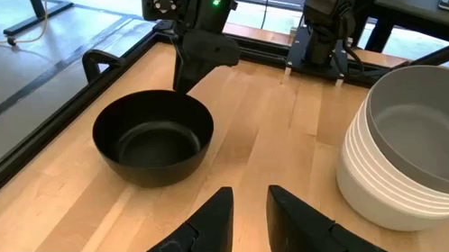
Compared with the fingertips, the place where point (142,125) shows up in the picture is higher.
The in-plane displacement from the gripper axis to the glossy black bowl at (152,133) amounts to 4.7 in to the left and 3.0 in down.
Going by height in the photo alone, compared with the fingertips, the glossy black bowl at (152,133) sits higher.
